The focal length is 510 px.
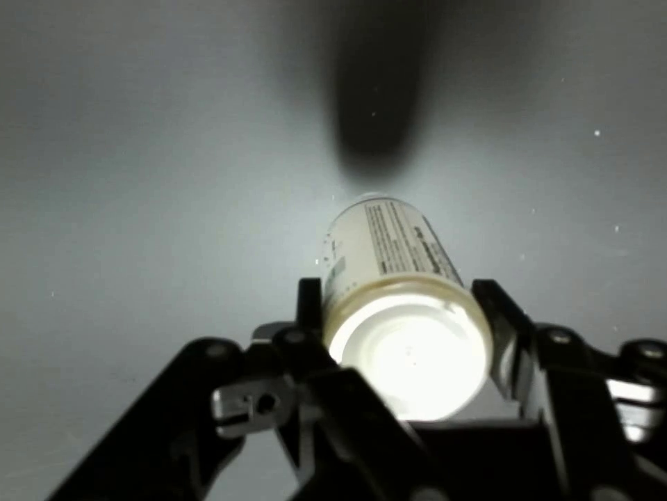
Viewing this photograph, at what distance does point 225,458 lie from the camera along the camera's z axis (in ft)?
0.373

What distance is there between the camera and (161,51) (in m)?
0.269

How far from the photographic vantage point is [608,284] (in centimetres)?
32.5

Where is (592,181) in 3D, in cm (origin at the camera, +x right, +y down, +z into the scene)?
(14.6, -3.9, 29.7)

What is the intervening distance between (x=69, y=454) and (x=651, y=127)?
462 mm

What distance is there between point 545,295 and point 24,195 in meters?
0.331

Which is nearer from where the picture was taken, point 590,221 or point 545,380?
point 545,380

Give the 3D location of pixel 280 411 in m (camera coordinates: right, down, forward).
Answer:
(-0.012, 0.037, 0.118)

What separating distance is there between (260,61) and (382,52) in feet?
0.211

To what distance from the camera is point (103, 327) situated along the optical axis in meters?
0.346

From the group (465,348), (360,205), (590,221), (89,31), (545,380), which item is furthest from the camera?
(590,221)

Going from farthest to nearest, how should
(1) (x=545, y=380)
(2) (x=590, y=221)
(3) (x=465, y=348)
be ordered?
(2) (x=590, y=221), (3) (x=465, y=348), (1) (x=545, y=380)

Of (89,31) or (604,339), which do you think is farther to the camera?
(604,339)

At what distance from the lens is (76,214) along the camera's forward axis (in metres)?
0.310

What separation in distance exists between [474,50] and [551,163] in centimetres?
7.8

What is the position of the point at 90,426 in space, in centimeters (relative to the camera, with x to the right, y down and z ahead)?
(-18.9, 13.6, 38.6)

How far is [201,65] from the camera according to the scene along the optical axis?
27.2cm

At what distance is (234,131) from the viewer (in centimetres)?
28.7

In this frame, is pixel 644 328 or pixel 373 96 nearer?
pixel 373 96

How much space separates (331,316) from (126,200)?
20.6 cm

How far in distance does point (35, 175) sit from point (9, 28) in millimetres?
82

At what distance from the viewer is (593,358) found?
0.128m

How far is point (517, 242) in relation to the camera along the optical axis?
31.4cm
